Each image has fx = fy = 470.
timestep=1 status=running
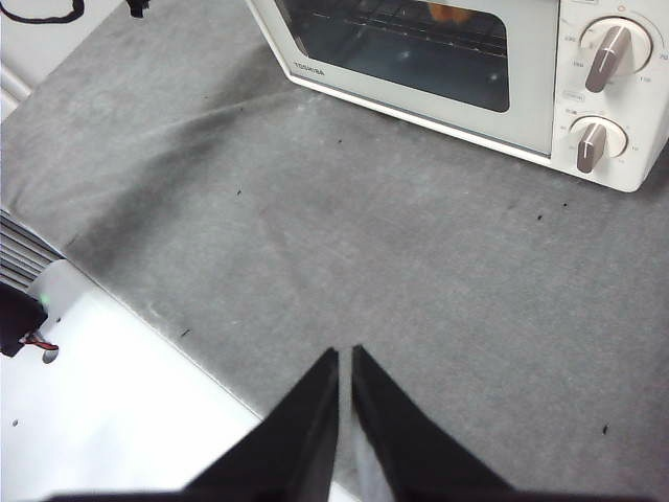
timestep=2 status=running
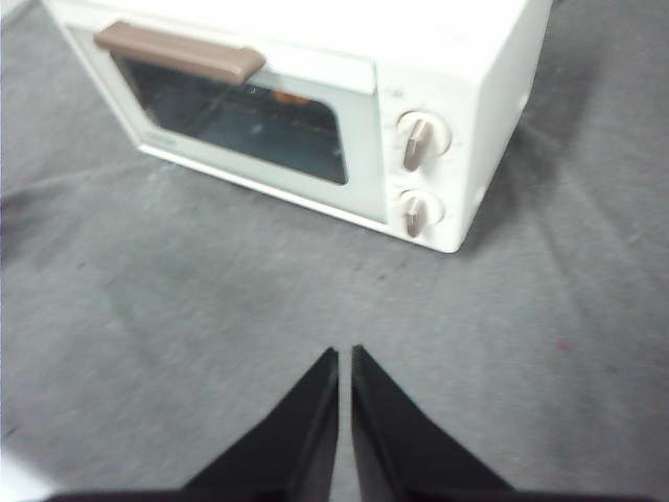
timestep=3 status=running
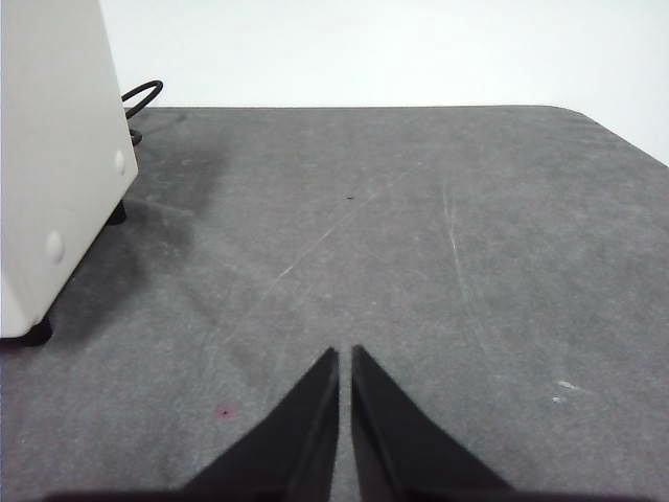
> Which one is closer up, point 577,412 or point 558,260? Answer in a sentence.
The nearer one is point 577,412.
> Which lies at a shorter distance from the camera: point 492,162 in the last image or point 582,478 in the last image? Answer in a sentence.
That would be point 582,478 in the last image.
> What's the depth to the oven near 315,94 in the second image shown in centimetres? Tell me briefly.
Looks like 33 centimetres.
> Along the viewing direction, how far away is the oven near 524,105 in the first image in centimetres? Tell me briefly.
Maybe 34 centimetres.
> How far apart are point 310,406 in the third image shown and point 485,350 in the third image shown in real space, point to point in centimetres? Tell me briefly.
About 23 centimetres, straight-line.
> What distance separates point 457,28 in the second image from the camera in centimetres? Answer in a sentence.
It's 28 centimetres away.
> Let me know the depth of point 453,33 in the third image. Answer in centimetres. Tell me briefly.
Depth: 64 centimetres.
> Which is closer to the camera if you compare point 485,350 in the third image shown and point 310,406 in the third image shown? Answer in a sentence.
Point 310,406 in the third image shown sits closer.
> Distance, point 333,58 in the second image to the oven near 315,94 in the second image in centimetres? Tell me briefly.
approx 4 centimetres
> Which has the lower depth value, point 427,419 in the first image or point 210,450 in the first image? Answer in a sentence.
Pretty sure it's point 427,419 in the first image.
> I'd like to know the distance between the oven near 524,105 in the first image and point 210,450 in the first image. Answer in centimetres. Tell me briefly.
Roughly 36 centimetres.
